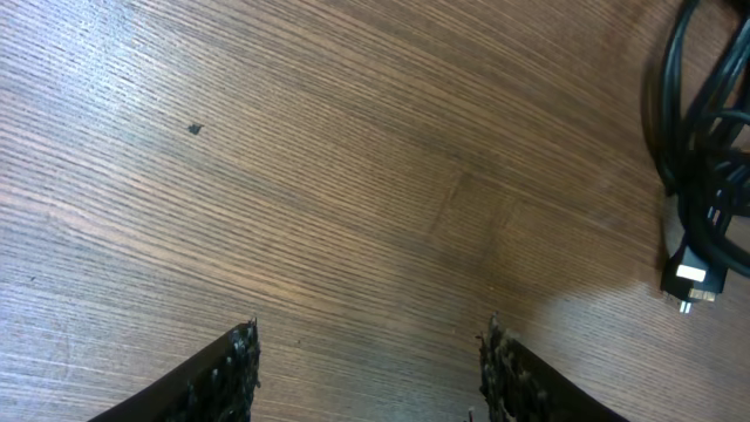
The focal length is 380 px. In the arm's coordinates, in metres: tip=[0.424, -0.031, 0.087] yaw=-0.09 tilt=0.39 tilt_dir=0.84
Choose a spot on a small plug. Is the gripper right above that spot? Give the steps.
Small plug: at (687, 281)
Spot straight below the gripper: (326, 250)
Error right in the picture ≈ 0.230 m
Error up in the picture ≈ -0.029 m
Picture right, in the arm's axes = (cos(yaw), sin(yaw)) = (cos(-0.09), sin(-0.09)) = (0.996, -0.090)
Picture up, in the arm's axes = (-sin(yaw), cos(yaw)) = (0.090, 0.996)
Move = error right × picture right + error up × picture up = 0.230 × (0.996, -0.090) + (-0.029) × (0.090, 0.996) = (0.226, -0.050) m
Goal = tip + move = (0.424, -0.031) + (0.226, -0.050) = (0.650, -0.081) m
Distance to move = √(0.226² + (-0.050)²) = 0.231 m
Lined up (within 0.02 m)? 0.231 ≥ 0.02, so no
